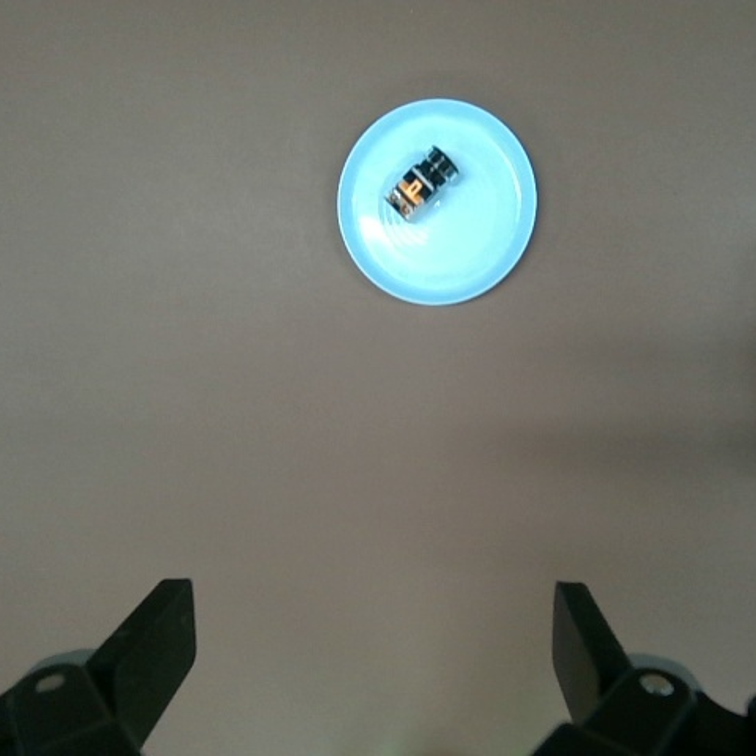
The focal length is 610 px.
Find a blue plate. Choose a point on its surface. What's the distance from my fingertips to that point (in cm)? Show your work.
Where the fingertips would meet: pixel (374, 615), depth ≈ 16.4 cm
Blue plate: pixel (465, 240), depth ≈ 58.3 cm
Forward = object depth − fingertip depth = 58.3 − 16.4 = 41.9 cm
Right of the fingertips ≈ 6.0 cm
Down from the fingertips ≈ -20.0 cm
Straight-line distance = √(forward² + right² + down²) = √(41.9² + 6.0² + (-20.0)²) = 46.8 cm
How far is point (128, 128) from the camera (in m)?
0.602
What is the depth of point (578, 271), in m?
0.583
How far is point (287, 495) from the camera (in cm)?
65.5
